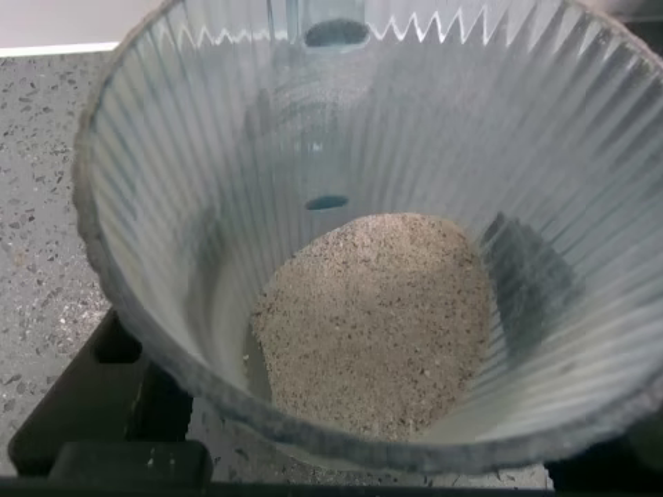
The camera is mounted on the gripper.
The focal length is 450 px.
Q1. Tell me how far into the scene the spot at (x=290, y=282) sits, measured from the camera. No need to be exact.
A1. around 6 in

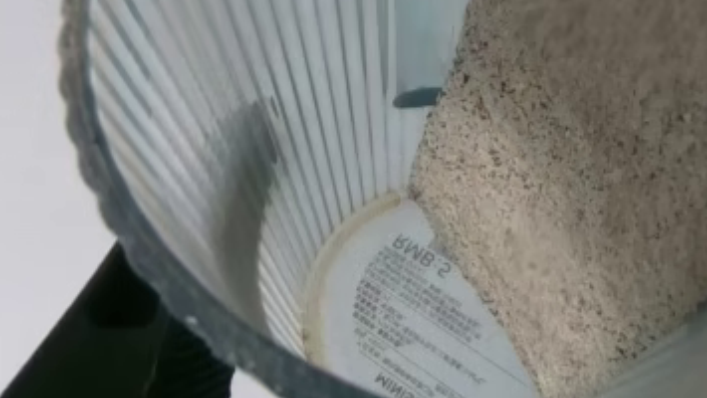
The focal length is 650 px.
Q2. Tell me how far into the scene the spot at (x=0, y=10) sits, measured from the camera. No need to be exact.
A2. around 15 in

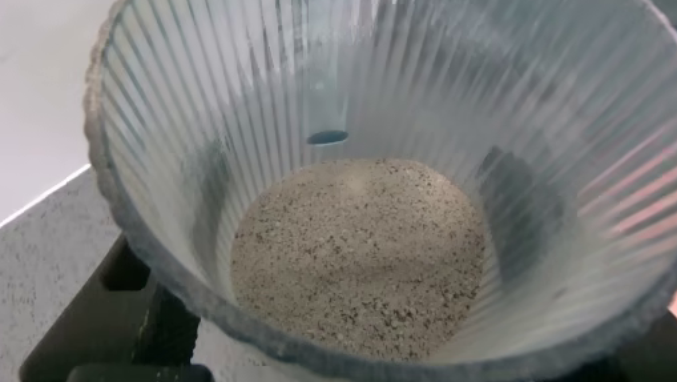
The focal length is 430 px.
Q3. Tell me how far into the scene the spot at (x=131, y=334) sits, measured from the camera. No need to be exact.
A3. around 3 in

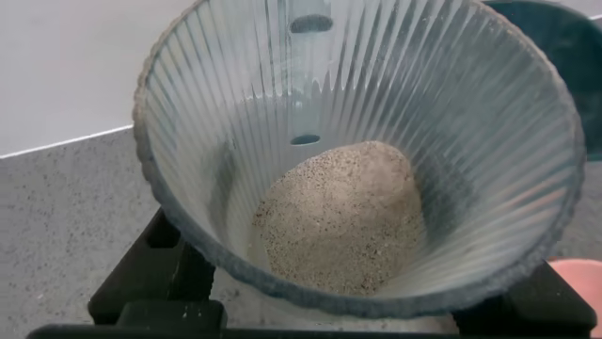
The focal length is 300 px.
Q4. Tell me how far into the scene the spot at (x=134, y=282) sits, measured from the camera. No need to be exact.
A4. around 3 in

